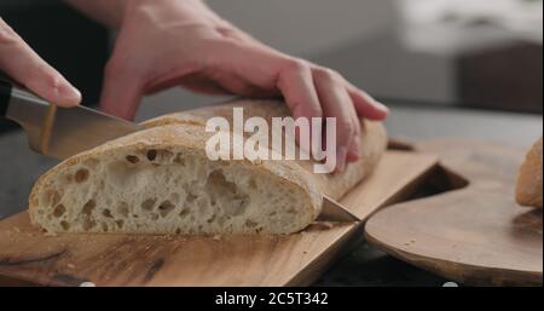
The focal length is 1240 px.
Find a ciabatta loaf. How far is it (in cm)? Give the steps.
Position in the image: (189, 184)
Endpoints: (32, 194), (372, 167)
Size in the image = √((372 − 32)² + (194 − 167)²) = 341 px
Physical size ≈ 14.5 cm
Distance from the camera = focal length × physical size / size in the image = 1240 × 14.5 / 341 = 52.7 cm
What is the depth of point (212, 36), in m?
0.629
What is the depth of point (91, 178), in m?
0.521
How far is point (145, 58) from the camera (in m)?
0.638
